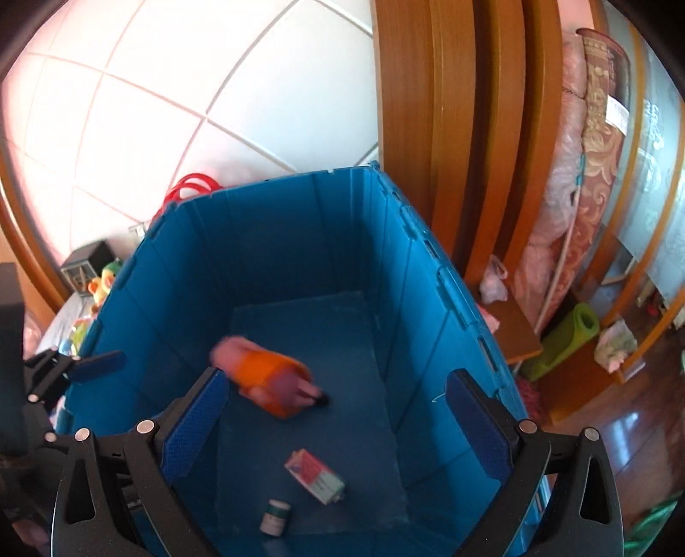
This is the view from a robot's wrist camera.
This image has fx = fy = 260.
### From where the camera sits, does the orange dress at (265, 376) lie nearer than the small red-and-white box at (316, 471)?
no

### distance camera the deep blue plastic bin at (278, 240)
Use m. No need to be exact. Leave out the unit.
0.51

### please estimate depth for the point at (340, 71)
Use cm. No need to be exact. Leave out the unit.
47

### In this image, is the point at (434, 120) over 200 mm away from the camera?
yes

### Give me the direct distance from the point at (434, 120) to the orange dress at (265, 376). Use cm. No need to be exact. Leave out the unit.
61

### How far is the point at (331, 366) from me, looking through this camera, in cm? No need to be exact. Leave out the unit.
49

